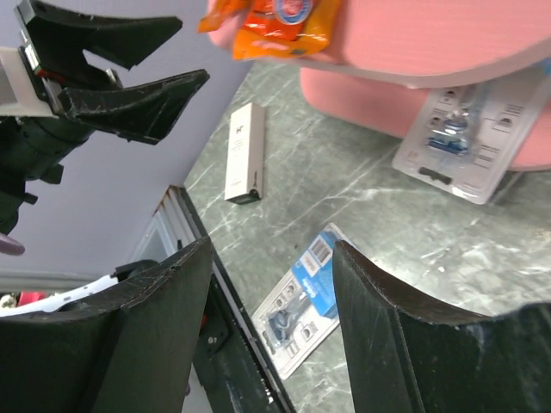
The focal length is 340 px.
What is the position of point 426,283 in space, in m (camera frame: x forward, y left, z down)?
(0.346, -0.149, 0.081)

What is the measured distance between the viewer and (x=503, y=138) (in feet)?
0.974

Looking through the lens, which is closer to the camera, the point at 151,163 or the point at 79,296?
the point at 79,296

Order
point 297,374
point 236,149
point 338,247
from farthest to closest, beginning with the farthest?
point 236,149 > point 297,374 > point 338,247

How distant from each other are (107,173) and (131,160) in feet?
0.177

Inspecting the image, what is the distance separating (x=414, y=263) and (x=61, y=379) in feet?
1.162

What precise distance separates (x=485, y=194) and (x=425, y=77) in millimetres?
164

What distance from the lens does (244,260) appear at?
1.808ft

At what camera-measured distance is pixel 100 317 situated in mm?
63

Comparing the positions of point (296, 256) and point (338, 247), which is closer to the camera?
point (338, 247)

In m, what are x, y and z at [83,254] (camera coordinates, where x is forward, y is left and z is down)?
(0.769, 0.455, 0.114)

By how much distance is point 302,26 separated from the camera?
0.760 ft

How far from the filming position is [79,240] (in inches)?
29.31

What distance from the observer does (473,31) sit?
6.64 inches

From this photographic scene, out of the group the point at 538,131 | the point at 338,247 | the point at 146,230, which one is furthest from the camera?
the point at 146,230

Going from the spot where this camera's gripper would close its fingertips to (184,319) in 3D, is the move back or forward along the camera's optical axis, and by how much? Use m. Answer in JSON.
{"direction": "back", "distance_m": 0.040}

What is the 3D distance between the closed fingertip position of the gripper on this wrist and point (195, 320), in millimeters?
44

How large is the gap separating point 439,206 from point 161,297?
331mm

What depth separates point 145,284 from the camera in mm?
92

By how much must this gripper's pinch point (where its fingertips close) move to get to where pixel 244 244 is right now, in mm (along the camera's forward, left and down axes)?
(410, 55, 48)

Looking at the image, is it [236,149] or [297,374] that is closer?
[297,374]

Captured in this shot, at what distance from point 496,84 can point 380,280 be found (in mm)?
304

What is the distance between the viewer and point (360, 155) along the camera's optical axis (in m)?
0.438

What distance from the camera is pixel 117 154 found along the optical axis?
673 millimetres

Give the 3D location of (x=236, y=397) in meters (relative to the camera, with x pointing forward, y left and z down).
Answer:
(0.492, 0.066, 0.283)

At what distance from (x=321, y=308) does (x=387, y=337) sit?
347mm

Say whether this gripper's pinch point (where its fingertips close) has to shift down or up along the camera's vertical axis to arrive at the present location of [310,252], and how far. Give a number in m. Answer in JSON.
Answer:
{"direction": "down", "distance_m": 0.043}
